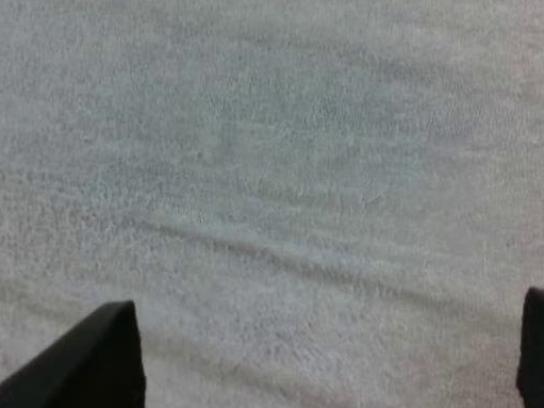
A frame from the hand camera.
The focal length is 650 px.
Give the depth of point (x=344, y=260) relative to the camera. 15.5 in
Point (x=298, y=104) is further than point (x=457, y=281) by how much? 2.5 in
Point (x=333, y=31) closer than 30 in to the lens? yep
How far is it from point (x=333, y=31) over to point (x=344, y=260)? 6.4 in
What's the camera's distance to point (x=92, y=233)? 17.5 in
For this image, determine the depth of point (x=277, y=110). 17.3 in
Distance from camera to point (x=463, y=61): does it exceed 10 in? yep
